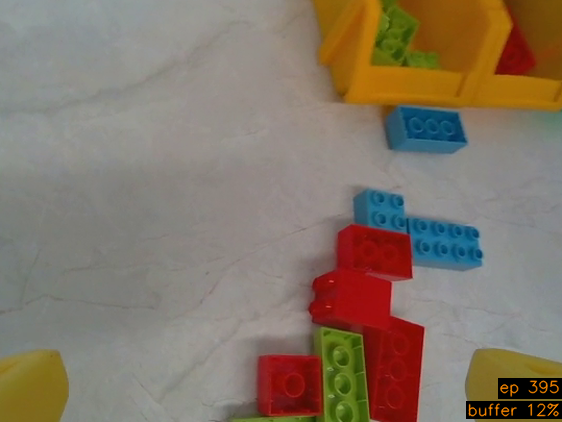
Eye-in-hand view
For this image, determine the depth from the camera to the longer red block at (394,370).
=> 25.8 centimeters.
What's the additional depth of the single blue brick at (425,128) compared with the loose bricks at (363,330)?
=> 7.5 centimeters.
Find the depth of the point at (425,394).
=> 28.1 centimeters.
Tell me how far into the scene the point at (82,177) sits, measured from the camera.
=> 24.7 centimeters.
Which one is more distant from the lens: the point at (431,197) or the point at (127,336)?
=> The point at (431,197).
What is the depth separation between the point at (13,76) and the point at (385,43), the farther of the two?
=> 10.3 centimeters.
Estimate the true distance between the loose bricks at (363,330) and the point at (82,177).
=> 20.1 centimeters.
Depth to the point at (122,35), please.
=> 29.1 centimeters.
